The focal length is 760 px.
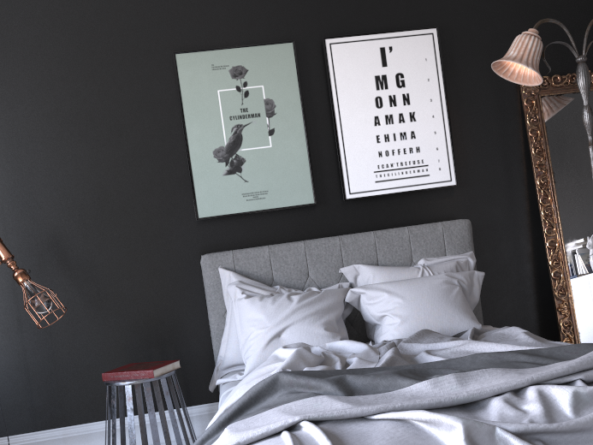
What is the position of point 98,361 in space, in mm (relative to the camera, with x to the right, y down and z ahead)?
(-1264, 891, 4858)

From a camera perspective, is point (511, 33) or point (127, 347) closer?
point (127, 347)

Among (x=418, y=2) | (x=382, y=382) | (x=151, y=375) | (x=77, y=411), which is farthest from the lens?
(x=418, y=2)

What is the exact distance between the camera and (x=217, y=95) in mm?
4940

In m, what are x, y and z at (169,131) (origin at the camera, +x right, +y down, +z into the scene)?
(-0.81, -0.58, 4.95)

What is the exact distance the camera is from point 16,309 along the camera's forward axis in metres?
4.82

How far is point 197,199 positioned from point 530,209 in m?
2.27

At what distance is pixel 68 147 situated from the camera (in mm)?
4881

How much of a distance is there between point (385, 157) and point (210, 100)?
3.92ft

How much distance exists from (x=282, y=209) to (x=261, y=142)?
1.48ft

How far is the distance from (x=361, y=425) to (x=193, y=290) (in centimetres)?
254

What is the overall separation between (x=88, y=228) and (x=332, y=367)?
221cm

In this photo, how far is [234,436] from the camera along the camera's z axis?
263 centimetres

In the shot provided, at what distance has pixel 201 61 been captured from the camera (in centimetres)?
494

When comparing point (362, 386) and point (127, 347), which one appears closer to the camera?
point (362, 386)

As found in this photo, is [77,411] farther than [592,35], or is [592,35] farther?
[592,35]

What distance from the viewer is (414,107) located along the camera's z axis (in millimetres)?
5078

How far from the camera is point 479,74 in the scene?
519cm

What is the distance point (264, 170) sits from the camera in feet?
16.3

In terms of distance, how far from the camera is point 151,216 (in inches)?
194

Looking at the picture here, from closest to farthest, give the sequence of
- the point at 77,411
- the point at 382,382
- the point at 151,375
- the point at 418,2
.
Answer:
1. the point at 382,382
2. the point at 151,375
3. the point at 77,411
4. the point at 418,2

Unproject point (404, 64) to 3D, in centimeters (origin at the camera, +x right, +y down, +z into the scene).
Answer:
(72, -104, 508)

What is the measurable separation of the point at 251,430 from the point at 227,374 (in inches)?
74.6
